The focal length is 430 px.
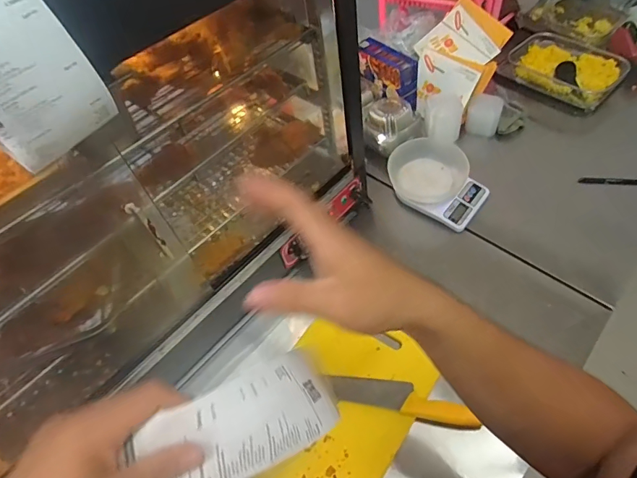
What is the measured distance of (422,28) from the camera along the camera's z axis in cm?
109.2

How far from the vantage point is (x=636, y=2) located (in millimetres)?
1152

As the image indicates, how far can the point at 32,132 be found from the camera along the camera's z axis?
0.360 m

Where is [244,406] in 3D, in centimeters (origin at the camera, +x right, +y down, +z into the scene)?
(-5.4, 12.6, 33.1)

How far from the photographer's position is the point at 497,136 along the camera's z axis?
1034 millimetres

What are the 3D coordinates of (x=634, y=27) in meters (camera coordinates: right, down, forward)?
(0.827, -0.552, 1.033)

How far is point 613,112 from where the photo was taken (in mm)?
1040

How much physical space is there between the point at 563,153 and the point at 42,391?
1311 mm

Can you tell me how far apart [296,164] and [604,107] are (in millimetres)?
840

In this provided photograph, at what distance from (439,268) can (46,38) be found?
0.804 m

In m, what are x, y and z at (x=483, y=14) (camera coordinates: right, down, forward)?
(0.418, -0.566, 1.034)

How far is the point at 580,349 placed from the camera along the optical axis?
2.564 feet

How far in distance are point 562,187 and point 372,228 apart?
0.680 metres

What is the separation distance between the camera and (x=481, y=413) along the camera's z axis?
0.353 m

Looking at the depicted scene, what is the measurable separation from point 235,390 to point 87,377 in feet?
1.483

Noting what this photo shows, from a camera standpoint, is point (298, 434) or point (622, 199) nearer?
point (298, 434)

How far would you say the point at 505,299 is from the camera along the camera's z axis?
0.865 m

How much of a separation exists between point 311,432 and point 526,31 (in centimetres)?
135.9

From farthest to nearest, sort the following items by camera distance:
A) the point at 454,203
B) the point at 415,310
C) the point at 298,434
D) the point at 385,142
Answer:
the point at 385,142 → the point at 454,203 → the point at 298,434 → the point at 415,310

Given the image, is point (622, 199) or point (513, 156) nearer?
point (622, 199)

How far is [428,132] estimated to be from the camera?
100.9 cm

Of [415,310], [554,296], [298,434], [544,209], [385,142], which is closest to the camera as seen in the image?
[415,310]
